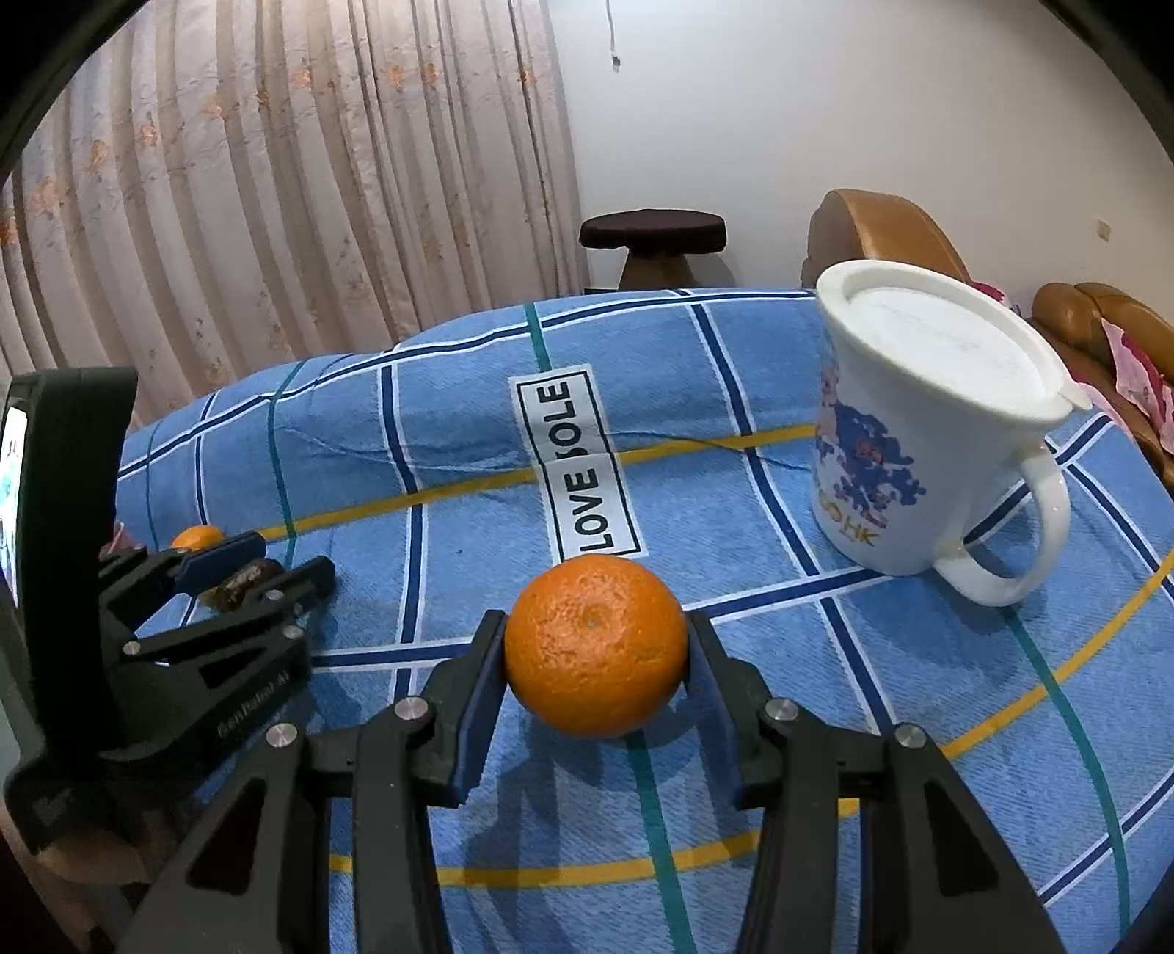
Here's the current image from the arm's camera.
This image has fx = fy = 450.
The mug located at (943,392) is how far from the camera? Tell me briefly.
That's 8.5 centimetres.
How wide is the large orange located at (596,643) where the fingers would close on it? Tell me briefly.
4.4 centimetres
What distance separates the large orange located at (596,643) from the mug located at (943,392)? Tell me briefly.
My estimate is 10.5 centimetres.
Camera distance of the blue checked cloth located at (580,846)? Tell me briefly.
About 9.9 centimetres from the camera.
